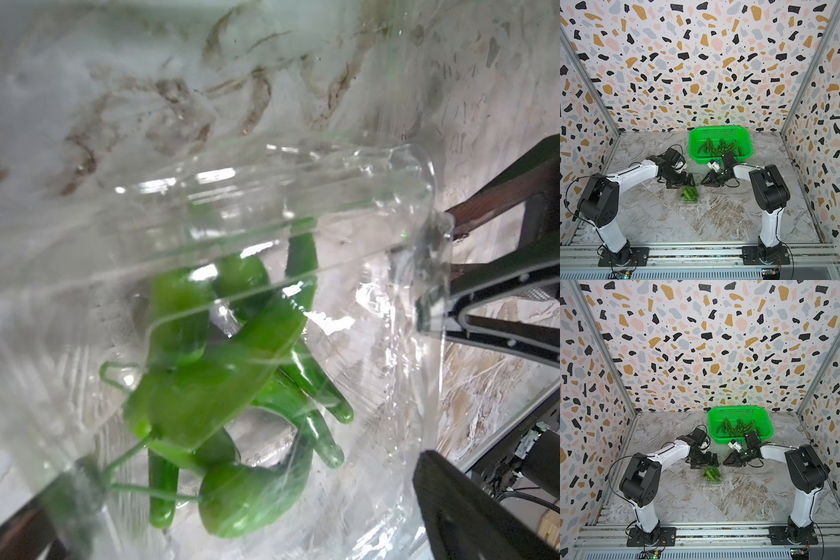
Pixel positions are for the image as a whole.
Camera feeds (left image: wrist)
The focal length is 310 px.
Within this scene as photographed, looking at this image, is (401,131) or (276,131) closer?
(276,131)

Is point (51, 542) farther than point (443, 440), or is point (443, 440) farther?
point (443, 440)

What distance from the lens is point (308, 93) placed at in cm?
13.9

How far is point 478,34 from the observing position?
0.597ft

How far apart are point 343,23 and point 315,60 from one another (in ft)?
0.064

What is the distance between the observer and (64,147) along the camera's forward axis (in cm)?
9.9

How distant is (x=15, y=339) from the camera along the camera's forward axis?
104 millimetres

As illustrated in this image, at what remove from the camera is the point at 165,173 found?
0.383 ft

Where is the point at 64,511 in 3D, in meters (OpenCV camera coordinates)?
(-0.051, 0.051, 0.070)

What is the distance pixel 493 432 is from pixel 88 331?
1.379 ft

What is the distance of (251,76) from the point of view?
12.4 cm

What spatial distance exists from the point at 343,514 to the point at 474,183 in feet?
0.805

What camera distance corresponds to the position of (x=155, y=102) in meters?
0.109

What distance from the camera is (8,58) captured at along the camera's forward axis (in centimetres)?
8.7

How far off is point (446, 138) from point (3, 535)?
0.780 ft

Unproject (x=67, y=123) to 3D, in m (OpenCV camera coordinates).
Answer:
(-0.068, -0.047, 0.098)

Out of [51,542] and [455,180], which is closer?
[51,542]

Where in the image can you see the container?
(280, 185)
